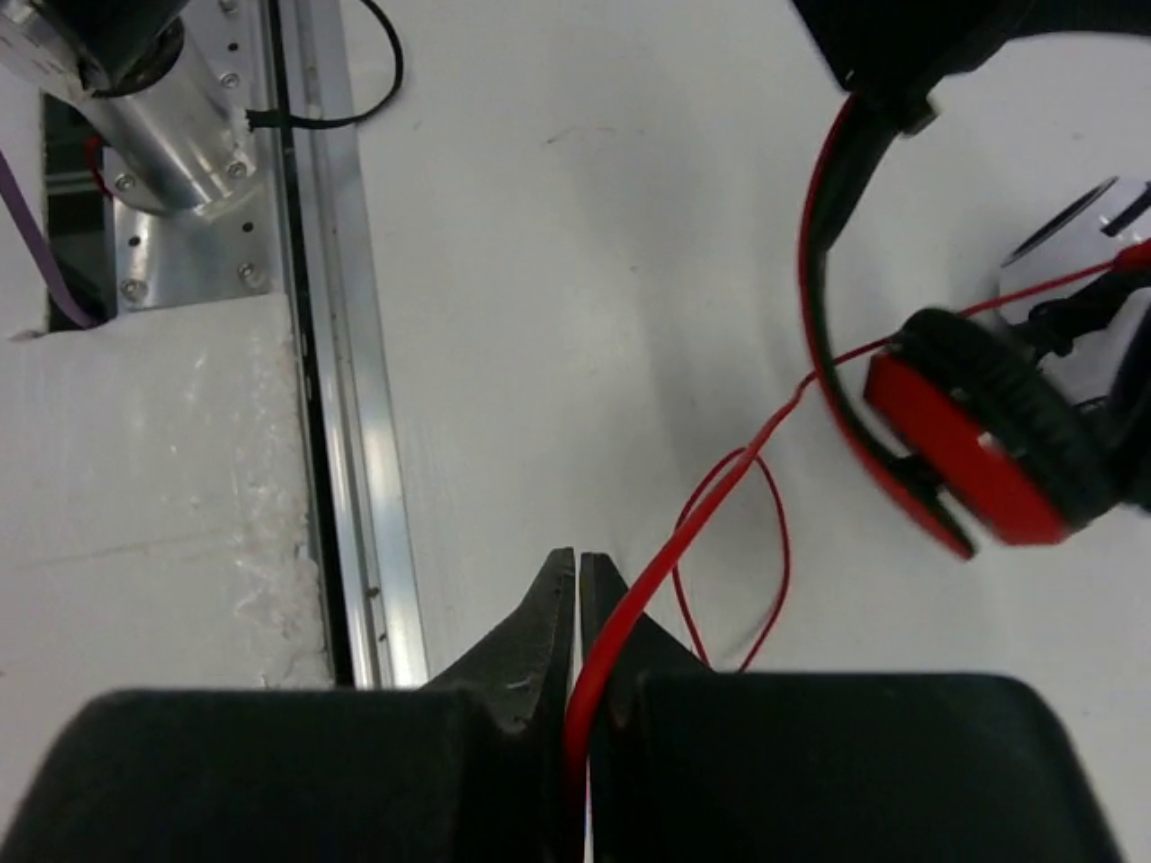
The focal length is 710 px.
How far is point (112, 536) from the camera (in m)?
0.349
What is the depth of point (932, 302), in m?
0.415
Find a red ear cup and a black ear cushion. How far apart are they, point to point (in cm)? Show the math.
Red ear cup: at (954, 391), depth ≈ 21.8 cm
Black ear cushion: at (948, 349), depth ≈ 22.2 cm
Offset in the image plane ≈ 1.3 cm
Depth offset = 22.2 − 21.8 = 0.4 cm
Straight-line distance = √(offset in the image plane² + depth offset²) = √(1.3² + 0.4²) = 1.4 cm
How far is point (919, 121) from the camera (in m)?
0.182
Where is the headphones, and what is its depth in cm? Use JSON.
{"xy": [993, 435], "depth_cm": 21.1}
